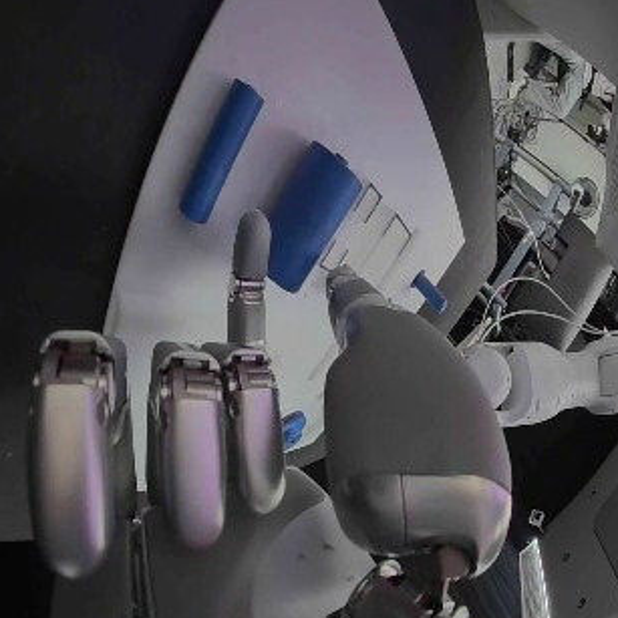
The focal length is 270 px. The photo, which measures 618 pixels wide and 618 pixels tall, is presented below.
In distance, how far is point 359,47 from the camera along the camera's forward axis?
0.391 feet

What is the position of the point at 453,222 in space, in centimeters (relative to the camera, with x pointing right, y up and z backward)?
(18.2, 8.6, -30.9)

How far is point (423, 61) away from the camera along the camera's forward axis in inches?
5.86

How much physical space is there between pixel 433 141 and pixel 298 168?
0.142m

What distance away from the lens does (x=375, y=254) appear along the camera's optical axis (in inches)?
8.04

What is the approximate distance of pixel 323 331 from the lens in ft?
0.860

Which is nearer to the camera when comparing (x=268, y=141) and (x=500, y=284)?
(x=268, y=141)

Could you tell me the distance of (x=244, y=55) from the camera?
0.303ft

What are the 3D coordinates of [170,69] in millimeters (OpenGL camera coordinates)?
(-52, 76, -81)

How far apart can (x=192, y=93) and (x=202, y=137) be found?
17 mm

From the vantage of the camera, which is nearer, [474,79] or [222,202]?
[222,202]

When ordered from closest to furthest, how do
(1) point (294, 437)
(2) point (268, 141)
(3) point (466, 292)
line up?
(2) point (268, 141)
(1) point (294, 437)
(3) point (466, 292)

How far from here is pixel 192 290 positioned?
0.146 m

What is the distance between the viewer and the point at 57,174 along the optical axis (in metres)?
0.072

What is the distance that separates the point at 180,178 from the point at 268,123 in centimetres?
4.7

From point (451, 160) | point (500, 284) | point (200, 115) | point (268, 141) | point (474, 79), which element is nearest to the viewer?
point (200, 115)

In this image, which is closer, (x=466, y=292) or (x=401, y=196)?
(x=401, y=196)

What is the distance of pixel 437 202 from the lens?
257 millimetres

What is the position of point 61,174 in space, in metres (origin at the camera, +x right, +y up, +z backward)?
(-0.097, 0.044, -0.074)

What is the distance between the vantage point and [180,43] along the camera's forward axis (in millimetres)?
77

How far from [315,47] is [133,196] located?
0.101 m

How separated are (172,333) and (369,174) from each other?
0.509ft

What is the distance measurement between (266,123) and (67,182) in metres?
0.092
